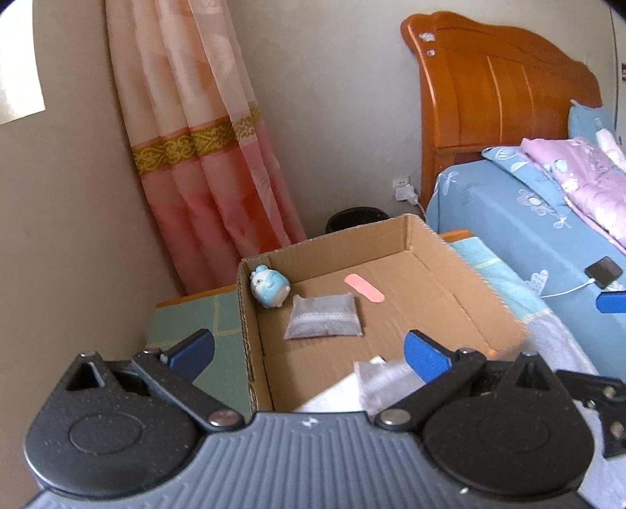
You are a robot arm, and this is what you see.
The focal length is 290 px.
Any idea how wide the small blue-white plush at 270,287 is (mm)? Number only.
52
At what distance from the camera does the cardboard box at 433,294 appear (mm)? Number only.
354
